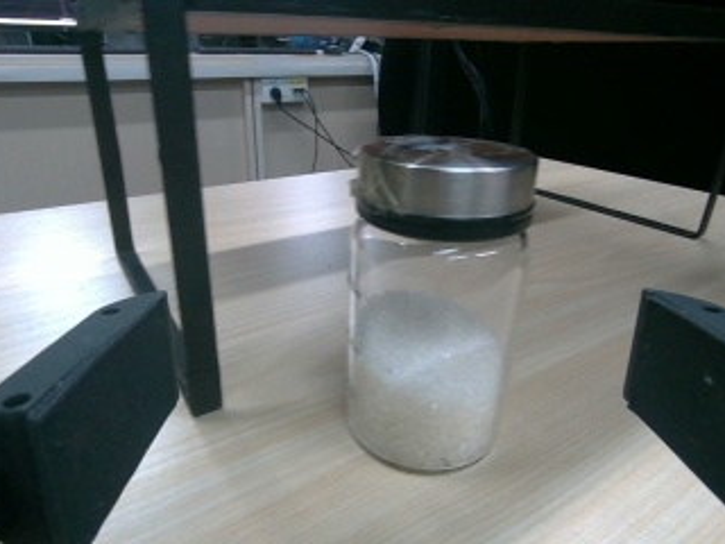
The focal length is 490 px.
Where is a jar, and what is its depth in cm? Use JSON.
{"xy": [442, 189], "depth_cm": 16.2}
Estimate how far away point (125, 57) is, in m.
1.36
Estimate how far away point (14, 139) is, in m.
1.26
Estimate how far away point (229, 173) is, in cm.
170.3
